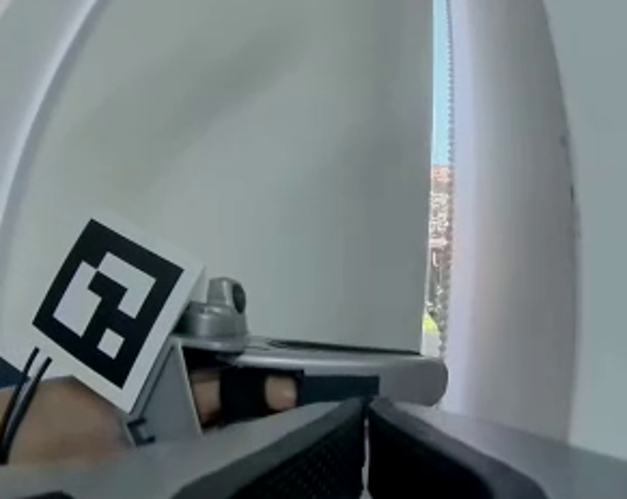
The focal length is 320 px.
Euclidean the surface at column 136, row 216–the surface at column 212, row 267:
14.3 cm
the surface at column 136, row 216 range from camera:
40.2 cm
nearer item, the surface at column 287, row 386 vs the surface at column 307, row 97:
the surface at column 287, row 386
spatial distance the surface at column 468, row 465 to the surface at column 307, row 97:
37.2 cm
range to the surface at column 164, row 392:
12.8 cm
greater camera distance (the surface at column 468, row 465, the surface at column 212, row 267):
the surface at column 212, row 267
the surface at column 102, row 26 camera range:
59.1 cm
